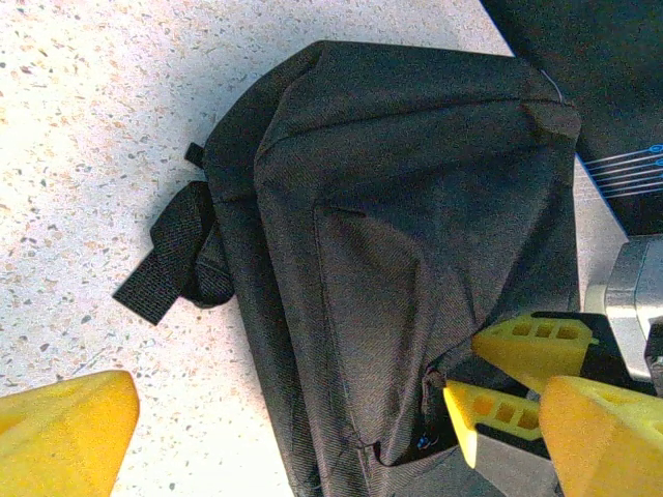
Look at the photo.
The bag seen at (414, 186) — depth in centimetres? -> Approx. 22.2 cm.
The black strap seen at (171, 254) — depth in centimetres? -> Approx. 19.7 cm.
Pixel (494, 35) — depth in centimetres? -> Approx. 46.2 cm.
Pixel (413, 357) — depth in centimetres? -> Approx. 20.6 cm.
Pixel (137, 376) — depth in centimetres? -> Approx. 19.7 cm.
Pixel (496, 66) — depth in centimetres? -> Approx. 26.9 cm.
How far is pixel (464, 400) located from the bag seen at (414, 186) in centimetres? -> Approx. 11.3 cm.
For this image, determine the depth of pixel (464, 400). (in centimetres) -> Approx. 19.8 cm.
